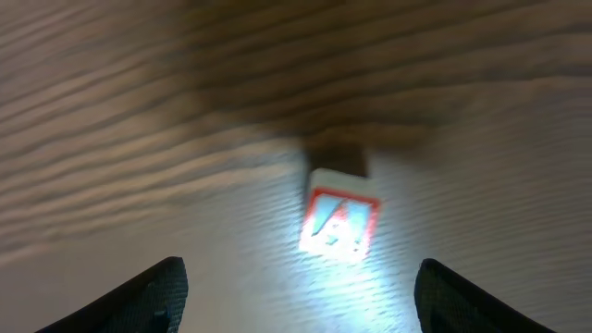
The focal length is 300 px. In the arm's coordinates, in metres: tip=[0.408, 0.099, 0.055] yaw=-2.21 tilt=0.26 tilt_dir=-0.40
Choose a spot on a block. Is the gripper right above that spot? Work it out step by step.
Block: at (341, 225)
Spot straight below the gripper: (301, 229)
Offset right in the image ≈ 0.017 m
Offset up in the image ≈ 0.003 m
Image right, in the arm's axes = (cos(yaw), sin(yaw)) = (cos(-2.21), sin(-2.21)) = (-0.597, -0.803)
Image up, in the arm's axes = (-sin(yaw), cos(yaw)) = (0.803, -0.597)
Move = offset right * image right + offset up * image up = 0.017 * (-0.597, -0.803) + 0.003 * (0.803, -0.597) = (-0.008, -0.015) m
Goal = tip + move = (0.408, 0.099) + (-0.008, -0.015) = (0.400, 0.084) m
Distance to move = sqrt((-0.008)^2 + (-0.015)^2) = 0.017 m
Lined up (within 0.02 m)? 0.017 < 0.02, so yes
